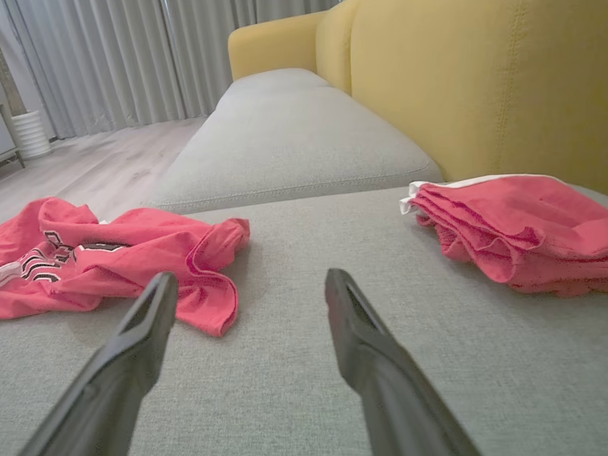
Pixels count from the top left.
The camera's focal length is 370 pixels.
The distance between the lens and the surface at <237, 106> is 131.7 centimeters.
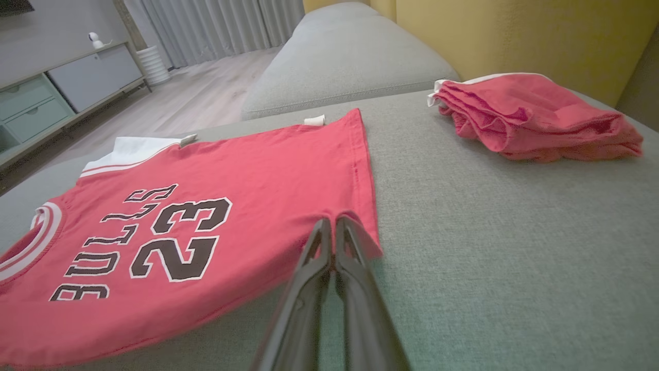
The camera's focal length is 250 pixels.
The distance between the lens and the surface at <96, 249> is 24.1 centimeters.
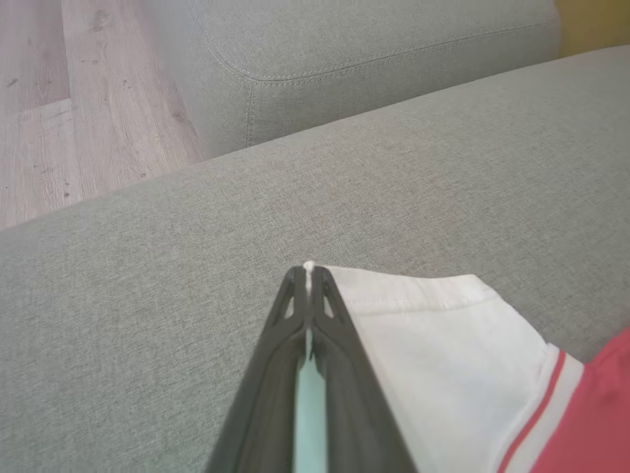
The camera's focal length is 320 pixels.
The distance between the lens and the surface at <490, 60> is 45.0 centimeters.
